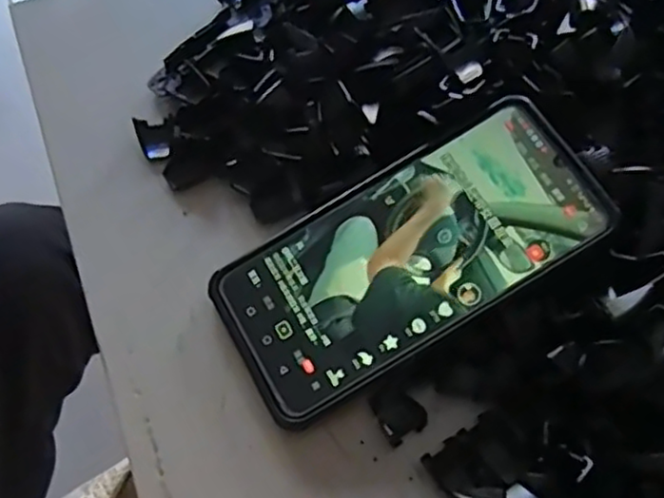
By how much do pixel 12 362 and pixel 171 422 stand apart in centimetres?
18.2

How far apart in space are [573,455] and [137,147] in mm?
246

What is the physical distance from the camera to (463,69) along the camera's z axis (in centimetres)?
31.3

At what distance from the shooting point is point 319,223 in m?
0.31

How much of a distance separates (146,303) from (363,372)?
0.342ft

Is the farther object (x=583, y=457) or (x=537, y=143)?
(x=537, y=143)

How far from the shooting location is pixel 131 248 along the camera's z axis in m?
0.32

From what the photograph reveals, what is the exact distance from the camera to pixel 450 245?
0.968 ft

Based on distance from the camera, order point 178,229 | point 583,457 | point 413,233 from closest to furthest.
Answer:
point 583,457, point 413,233, point 178,229

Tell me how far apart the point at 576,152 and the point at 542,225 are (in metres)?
0.04

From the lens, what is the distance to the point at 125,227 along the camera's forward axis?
12.76 inches

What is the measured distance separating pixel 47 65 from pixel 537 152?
256mm

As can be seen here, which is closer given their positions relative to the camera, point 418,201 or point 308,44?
point 418,201

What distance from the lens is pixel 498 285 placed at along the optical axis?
0.29 m

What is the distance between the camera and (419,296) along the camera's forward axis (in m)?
0.29

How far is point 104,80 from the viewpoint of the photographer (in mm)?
361

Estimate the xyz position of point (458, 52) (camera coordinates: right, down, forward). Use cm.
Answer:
(6.0, -9.3, 32.1)

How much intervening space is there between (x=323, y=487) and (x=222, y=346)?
0.07 m

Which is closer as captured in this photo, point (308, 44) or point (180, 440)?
point (180, 440)

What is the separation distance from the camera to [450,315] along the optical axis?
0.941 feet

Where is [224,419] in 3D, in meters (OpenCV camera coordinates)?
(-0.047, 0.074, 0.294)

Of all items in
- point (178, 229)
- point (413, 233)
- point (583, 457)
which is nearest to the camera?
point (583, 457)

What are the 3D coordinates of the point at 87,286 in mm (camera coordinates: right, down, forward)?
(-111, 17, 308)
